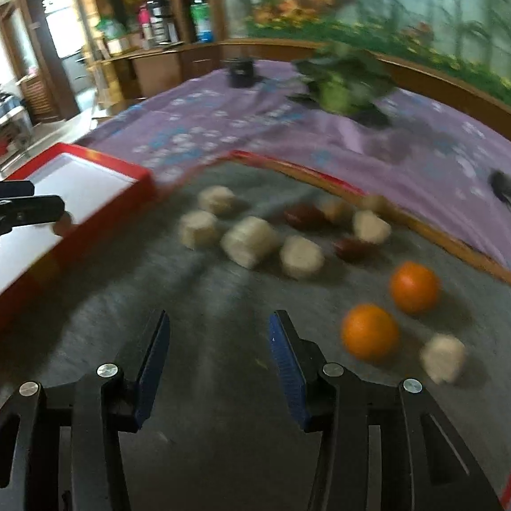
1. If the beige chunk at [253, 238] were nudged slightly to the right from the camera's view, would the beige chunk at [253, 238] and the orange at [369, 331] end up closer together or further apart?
closer together
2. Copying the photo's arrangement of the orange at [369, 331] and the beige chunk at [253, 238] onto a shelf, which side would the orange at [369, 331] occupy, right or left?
right
